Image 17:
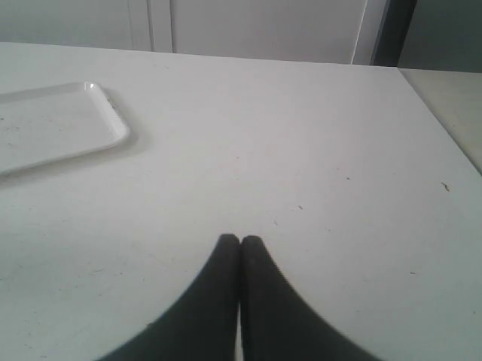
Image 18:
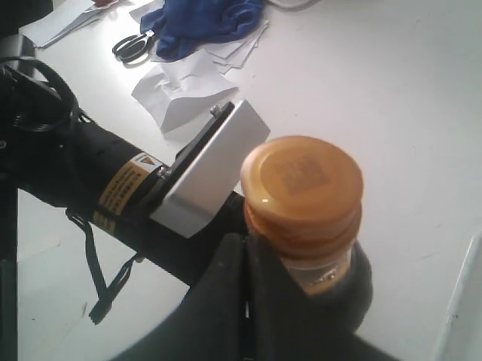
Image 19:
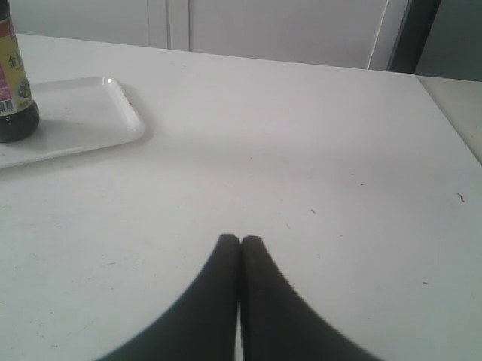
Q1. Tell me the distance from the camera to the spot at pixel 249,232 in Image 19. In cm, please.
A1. 34.0 cm.

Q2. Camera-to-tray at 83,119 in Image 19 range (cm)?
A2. 47.4 cm.

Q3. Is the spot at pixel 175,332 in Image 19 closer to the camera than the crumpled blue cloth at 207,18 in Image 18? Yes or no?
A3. Yes.

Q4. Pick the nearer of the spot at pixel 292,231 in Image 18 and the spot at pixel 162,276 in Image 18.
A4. The spot at pixel 292,231 in Image 18.

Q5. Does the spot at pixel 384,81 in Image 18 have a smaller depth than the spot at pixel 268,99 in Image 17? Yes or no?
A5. Yes.

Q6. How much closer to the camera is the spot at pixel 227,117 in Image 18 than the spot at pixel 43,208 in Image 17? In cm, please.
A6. 16.0 cm.

